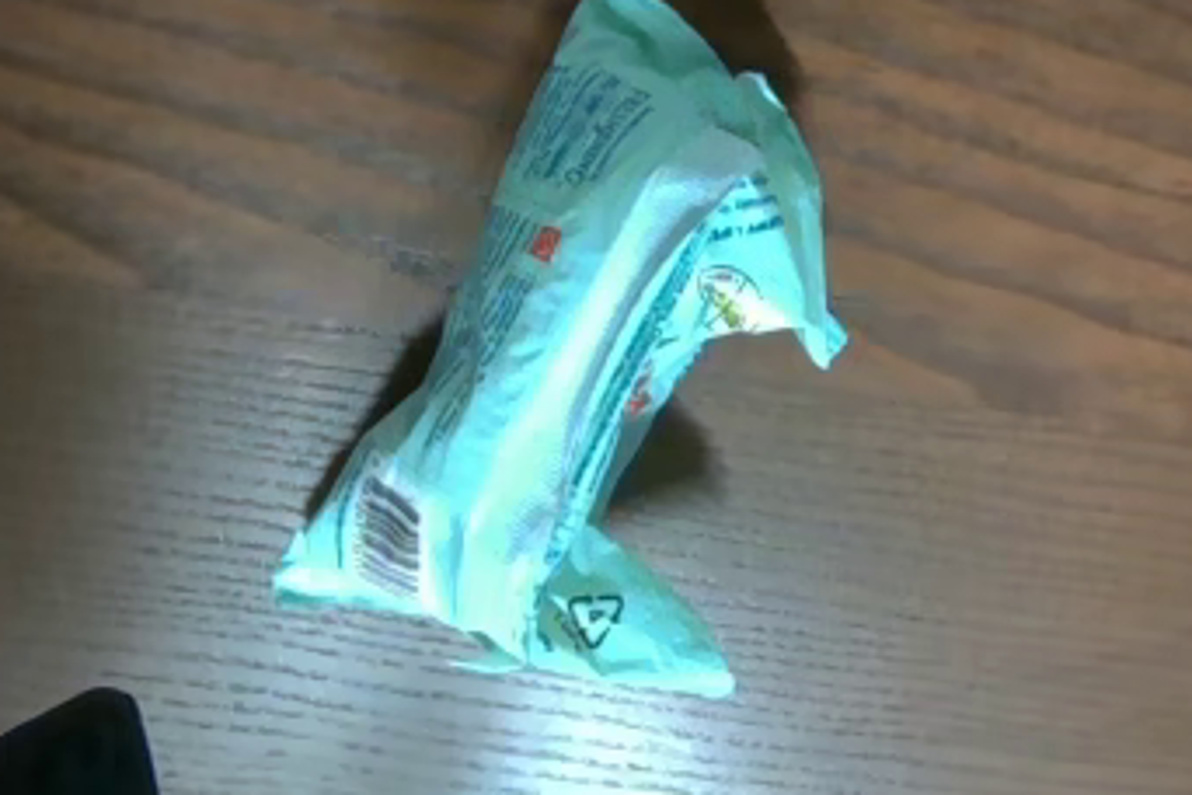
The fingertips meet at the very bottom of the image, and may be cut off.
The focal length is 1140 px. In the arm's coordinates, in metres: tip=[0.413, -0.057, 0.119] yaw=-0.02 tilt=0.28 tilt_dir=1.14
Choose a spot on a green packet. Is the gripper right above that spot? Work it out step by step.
Green packet: at (653, 221)
Going straight down, the gripper lands at: (615, 477)
Offset right in the picture ≈ 0.006 m
Offset up in the picture ≈ 0.039 m
Picture right, in the arm's axes = (cos(yaw), sin(yaw)) = (cos(-0.02), sin(-0.02)) = (1.000, -0.020)
Picture up, in the arm's axes = (-sin(yaw), cos(yaw)) = (0.020, 1.000)
Move = offset right · picture right + offset up · picture up = 0.006 · (1.000, -0.020) + 0.039 · (0.020, 1.000) = (0.007, 0.039) m
Goal = tip + move = (0.413, -0.057) + (0.007, 0.039) = (0.420, -0.018) m
Distance to move = √(0.007² + 0.039²) = 0.040 m
Lined up (within 0.02 m)? 0.040 ≥ 0.02, so no
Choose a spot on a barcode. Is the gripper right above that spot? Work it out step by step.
Barcode: at (388, 514)
Going straight down, the gripper lands at: (615, 477)
Offset right in the picture ≈ -0.035 m
Offset up in the picture ≈ -0.009 m
Picture right, in the arm's axes = (cos(yaw), sin(yaw)) = (cos(-0.02), sin(-0.02)) = (1.000, -0.020)
Picture up, in the arm's axes = (-sin(yaw), cos(yaw)) = (0.020, 1.000)
Move = offset right · picture right + offset up · picture up = -0.035 · (1.000, -0.020) + (-0.009) · (0.020, 1.000) = (-0.035, -0.008) m
Goal = tip + move = (0.413, -0.057) + (-0.035, -0.008) = (0.378, -0.065) m
Distance to move = √((-0.035)² + (-0.008)²) = 0.036 m
Lined up (within 0.02 m)? 0.036 ≥ 0.02, so no
